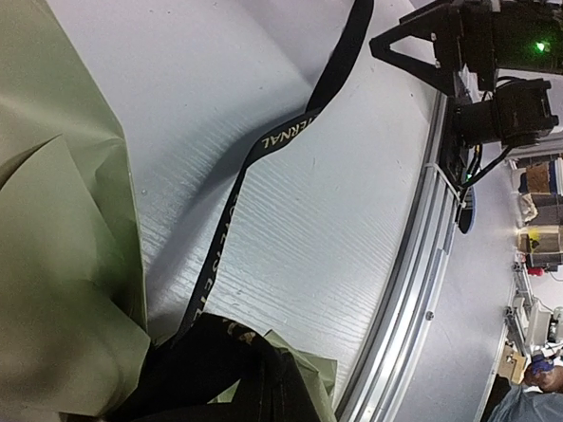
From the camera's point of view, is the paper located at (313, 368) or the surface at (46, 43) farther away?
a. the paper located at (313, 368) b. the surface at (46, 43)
a.
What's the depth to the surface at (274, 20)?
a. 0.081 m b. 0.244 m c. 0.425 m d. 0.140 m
b.
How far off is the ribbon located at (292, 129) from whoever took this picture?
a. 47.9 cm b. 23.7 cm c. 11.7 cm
b.
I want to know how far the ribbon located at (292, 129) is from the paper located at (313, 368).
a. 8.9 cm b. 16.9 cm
b.
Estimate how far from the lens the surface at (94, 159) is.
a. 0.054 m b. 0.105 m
b.
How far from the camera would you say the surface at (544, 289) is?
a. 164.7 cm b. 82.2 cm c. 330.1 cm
c.
